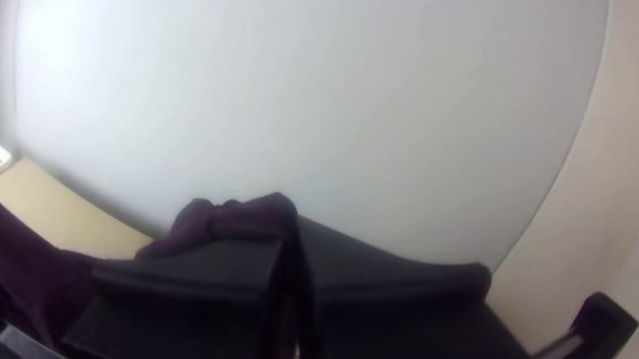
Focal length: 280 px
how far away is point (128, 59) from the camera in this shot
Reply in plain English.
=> In camera coordinates, point (128, 59) has a depth of 0.514 meters.
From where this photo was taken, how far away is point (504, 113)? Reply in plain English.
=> The range from the camera to point (504, 113) is 0.506 meters.
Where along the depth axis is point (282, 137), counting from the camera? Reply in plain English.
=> Point (282, 137) sits 0.570 meters from the camera.
